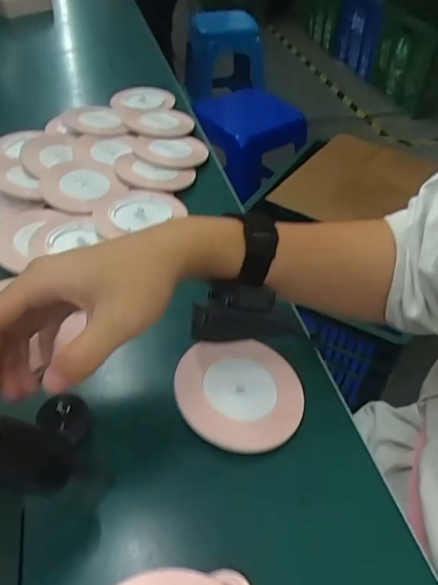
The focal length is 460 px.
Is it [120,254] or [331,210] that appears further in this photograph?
[331,210]

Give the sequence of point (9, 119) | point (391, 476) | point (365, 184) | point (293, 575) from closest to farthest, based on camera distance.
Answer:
1. point (293, 575)
2. point (391, 476)
3. point (365, 184)
4. point (9, 119)

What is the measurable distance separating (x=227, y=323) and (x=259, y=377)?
78mm

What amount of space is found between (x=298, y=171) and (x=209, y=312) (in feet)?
2.964

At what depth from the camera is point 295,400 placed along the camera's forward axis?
363mm

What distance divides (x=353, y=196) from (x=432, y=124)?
1.148 m

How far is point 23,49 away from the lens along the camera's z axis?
1.139 meters

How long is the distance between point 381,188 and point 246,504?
1022mm

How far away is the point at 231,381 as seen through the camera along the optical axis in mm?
370

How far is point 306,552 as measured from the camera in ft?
0.964

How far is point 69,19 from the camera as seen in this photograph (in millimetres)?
1190

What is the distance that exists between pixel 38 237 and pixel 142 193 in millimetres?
126

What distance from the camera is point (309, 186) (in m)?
1.143

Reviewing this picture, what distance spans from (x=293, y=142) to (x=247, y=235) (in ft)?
3.460

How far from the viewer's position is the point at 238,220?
0.326m

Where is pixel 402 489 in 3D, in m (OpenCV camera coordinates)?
(0.167, 0.178, 0.421)

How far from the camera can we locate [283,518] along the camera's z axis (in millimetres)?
306

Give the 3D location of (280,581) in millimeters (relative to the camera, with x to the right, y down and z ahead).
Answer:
(38, 179, 287)

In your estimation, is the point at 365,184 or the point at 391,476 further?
the point at 365,184

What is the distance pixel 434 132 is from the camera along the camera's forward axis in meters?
2.039

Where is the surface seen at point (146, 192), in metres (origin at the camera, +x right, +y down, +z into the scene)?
(-0.084, -0.115, 0.537)

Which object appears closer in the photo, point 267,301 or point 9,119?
point 267,301

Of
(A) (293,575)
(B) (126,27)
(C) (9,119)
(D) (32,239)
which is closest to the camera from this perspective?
(A) (293,575)
